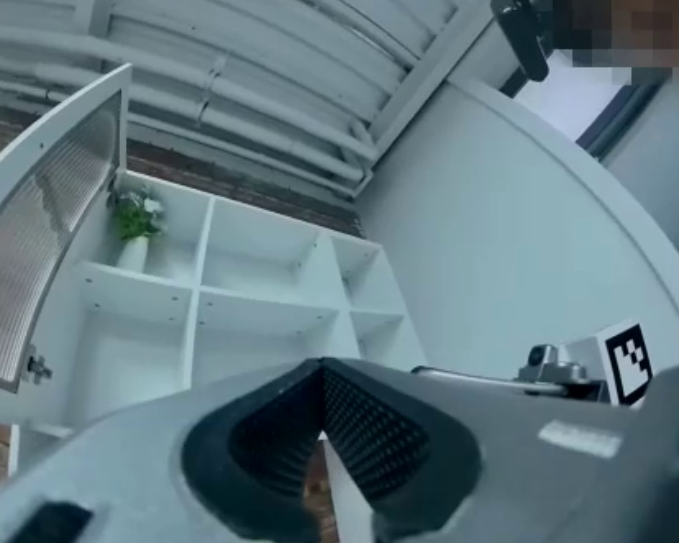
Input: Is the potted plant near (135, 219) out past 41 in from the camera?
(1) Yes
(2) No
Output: (2)
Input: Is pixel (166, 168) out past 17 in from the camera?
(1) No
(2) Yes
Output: (2)
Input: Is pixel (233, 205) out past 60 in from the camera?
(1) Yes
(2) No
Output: (2)
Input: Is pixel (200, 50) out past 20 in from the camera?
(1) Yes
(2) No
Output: (1)
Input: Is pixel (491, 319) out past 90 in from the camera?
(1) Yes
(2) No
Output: (2)
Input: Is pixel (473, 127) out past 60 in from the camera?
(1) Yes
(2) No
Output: (2)
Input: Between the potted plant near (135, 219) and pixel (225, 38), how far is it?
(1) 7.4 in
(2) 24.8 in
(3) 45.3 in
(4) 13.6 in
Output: (3)
